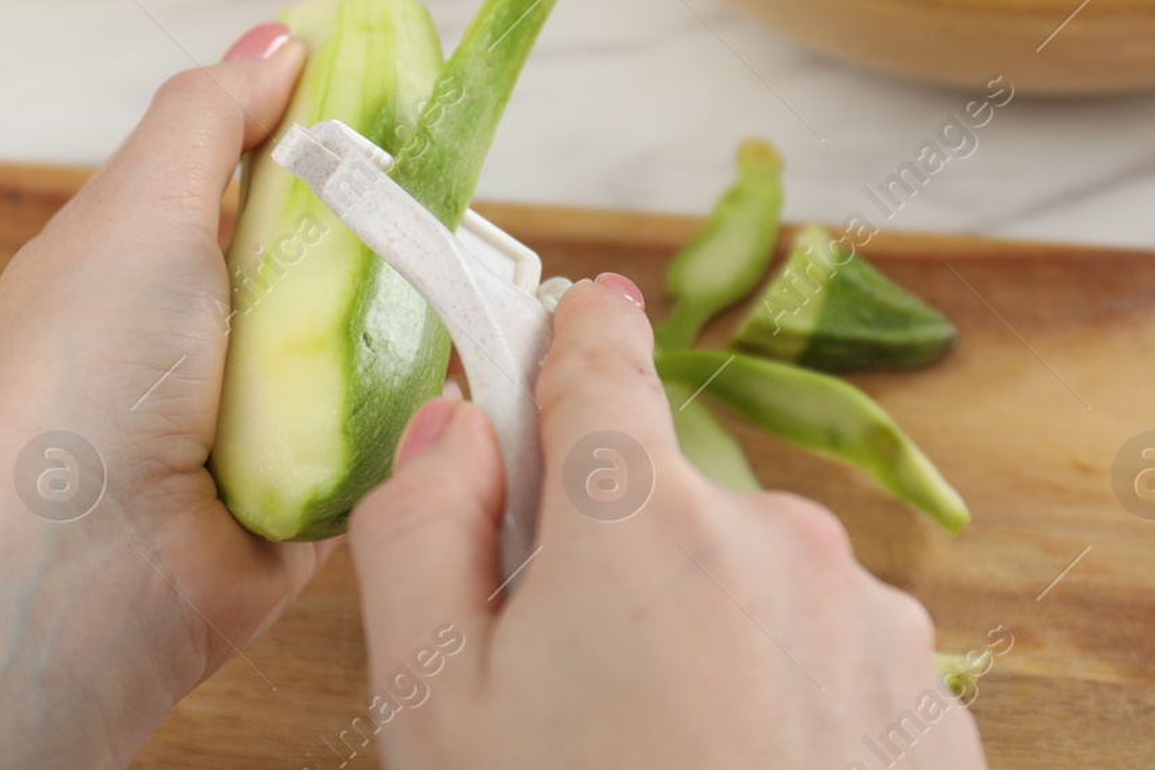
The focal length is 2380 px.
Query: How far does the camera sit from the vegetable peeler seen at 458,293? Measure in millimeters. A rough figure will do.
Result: Roughly 525 mm.
